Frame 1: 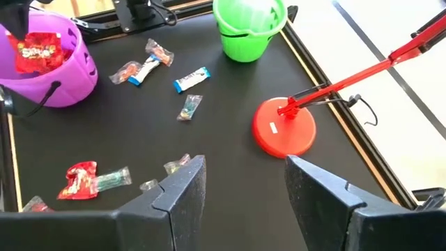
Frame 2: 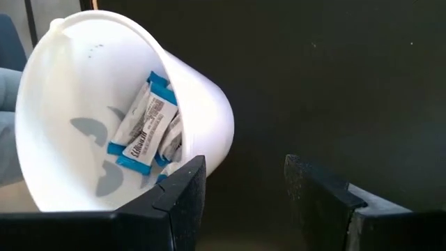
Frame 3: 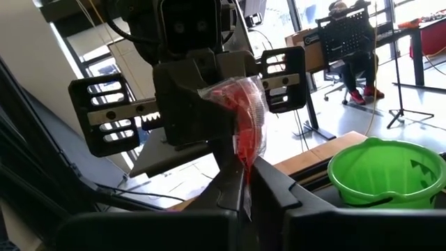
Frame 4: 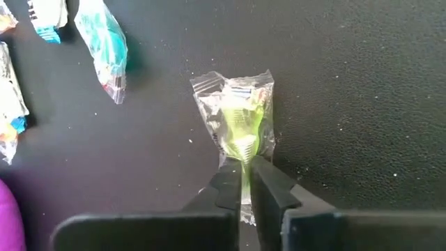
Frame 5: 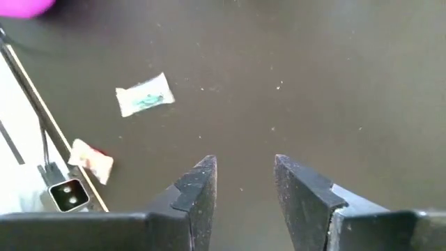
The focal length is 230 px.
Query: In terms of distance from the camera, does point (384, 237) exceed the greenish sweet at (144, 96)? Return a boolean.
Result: False
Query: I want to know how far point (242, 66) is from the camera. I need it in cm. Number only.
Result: 25.9
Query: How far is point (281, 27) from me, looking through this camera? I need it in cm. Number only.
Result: 24.2
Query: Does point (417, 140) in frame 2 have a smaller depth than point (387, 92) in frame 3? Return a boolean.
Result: True
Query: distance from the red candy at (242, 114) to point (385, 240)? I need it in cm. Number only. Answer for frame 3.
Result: 7.4
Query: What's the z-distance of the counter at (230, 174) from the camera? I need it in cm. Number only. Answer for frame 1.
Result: 48.9
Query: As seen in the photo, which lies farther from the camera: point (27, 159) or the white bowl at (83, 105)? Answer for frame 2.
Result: white bowl at (83, 105)
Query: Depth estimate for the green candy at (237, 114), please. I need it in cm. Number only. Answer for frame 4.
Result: 8.9
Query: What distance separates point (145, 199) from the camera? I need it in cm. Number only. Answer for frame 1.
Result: 6.3
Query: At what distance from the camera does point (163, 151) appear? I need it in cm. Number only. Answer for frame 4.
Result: 12.3
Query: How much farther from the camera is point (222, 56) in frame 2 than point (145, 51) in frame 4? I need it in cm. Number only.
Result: 10.9
